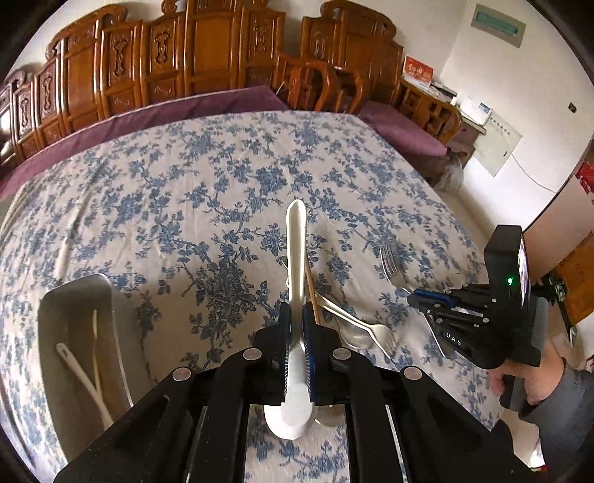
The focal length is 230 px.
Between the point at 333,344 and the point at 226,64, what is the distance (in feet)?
3.98

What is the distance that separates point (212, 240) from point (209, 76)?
1.03 m

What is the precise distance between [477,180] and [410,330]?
172.4 centimetres

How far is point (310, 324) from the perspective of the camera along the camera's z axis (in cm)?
9.9

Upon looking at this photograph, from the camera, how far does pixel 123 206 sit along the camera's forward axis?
0.27 meters

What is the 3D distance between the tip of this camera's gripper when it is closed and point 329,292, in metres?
0.13

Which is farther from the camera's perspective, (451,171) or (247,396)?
(451,171)

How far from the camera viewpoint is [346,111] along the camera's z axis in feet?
2.25

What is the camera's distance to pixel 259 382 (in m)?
0.07

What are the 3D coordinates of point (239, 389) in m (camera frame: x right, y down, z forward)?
(-0.018, 0.043, 0.062)

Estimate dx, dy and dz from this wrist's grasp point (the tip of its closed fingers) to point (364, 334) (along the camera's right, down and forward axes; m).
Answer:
(0.075, 0.056, 0.102)

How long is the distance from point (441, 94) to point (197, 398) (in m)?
1.90

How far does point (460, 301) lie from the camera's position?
21.3cm

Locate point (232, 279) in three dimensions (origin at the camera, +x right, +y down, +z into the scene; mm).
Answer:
(-71, 29, 244)

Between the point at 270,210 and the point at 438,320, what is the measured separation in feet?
0.82

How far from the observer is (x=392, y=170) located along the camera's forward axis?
0.44 m

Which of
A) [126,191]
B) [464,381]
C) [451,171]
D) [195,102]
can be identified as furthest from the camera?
[451,171]

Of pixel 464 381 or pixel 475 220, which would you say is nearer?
pixel 464 381

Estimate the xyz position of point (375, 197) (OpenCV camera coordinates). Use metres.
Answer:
(0.137, -0.096, 0.371)

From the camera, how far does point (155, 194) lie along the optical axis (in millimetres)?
294

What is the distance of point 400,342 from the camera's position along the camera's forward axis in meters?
0.23

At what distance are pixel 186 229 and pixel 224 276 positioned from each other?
0.285 feet

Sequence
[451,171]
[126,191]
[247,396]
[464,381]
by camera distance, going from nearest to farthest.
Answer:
[247,396] → [464,381] → [126,191] → [451,171]

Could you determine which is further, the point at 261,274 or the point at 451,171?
the point at 451,171

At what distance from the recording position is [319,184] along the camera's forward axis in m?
0.36

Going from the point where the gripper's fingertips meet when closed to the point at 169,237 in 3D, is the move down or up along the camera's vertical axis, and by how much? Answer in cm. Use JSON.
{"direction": "up", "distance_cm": 5.4}

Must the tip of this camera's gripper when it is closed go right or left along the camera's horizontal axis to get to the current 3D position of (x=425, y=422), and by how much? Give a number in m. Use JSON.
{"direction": "right", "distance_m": 0.036}
